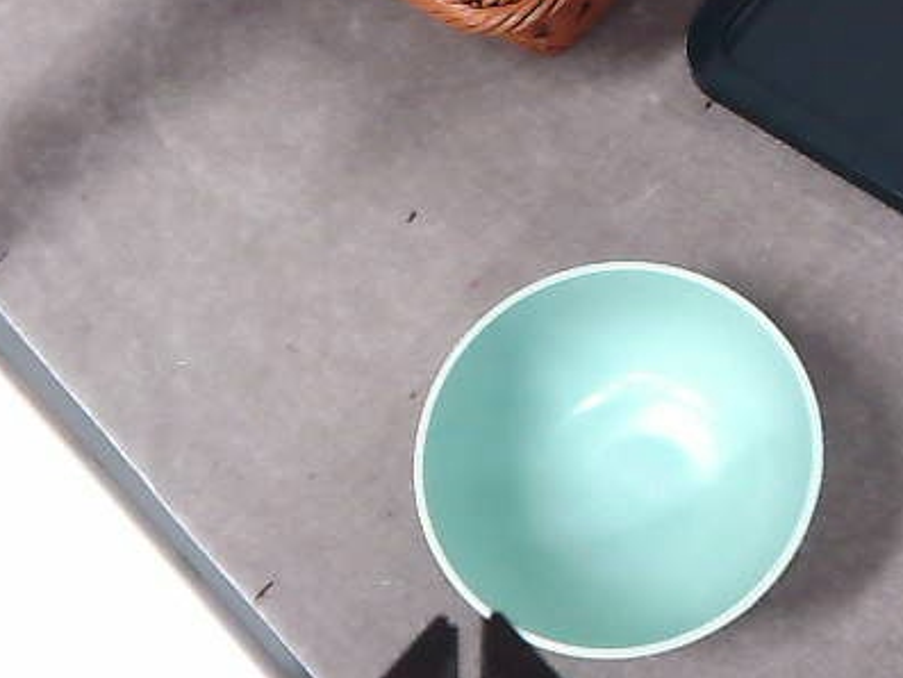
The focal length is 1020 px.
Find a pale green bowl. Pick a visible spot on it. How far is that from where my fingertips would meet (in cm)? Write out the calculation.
Where the fingertips would meet: pixel (471, 650), depth ~ 12.3 cm
Pale green bowl: pixel (619, 447), depth ~ 35.3 cm
Forward = object depth - fingertip depth = 35.3 - 12.3 = 23.0 cm
Right of the fingertips ~ 5.3 cm
Down from the fingertips ~ -1.5 cm
Straight-line distance = sqrt(forward**2 + right**2 + down**2) = sqrt(23.0**2 + 5.3**2 + (-1.5)**2) = 23.7 cm
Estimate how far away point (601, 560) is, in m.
0.34
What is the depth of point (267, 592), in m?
0.38
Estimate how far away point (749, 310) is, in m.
0.30
